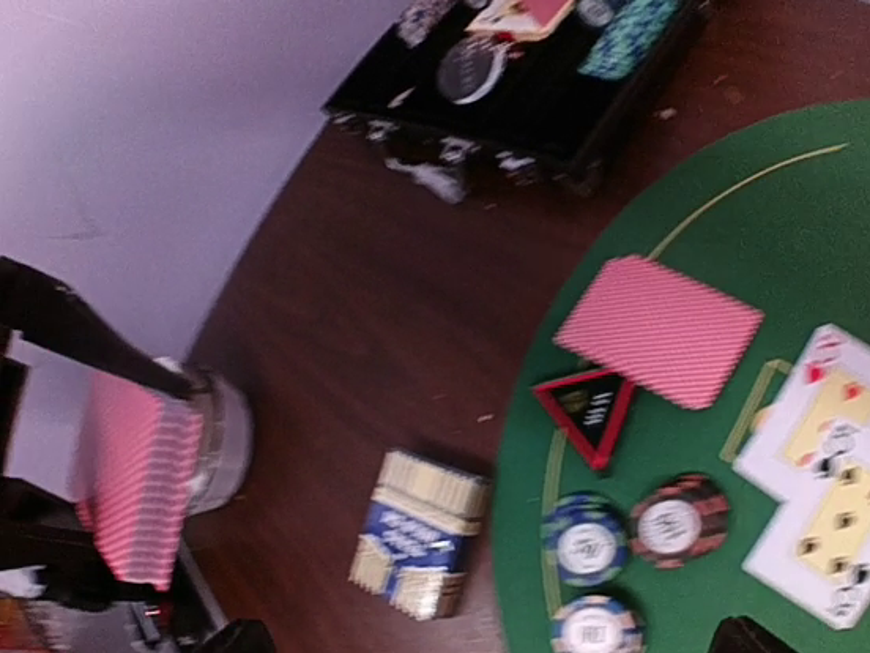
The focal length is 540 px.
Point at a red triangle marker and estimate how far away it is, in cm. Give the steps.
Position in the image: (587, 402)
Opposite edges: (564, 431), (629, 381)
Apparent size = sqrt((629 - 564)^2 + (431 - 381)^2) = 82 px
Physical size ≈ 4.4 cm
Distance = focal length * physical size / apparent size = 540 * 4.4 / 82 = 29.0 cm
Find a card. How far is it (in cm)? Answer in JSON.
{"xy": [831, 543], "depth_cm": 21.0}
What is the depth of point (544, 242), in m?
0.338
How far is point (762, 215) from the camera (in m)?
0.269
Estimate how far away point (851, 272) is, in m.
0.236
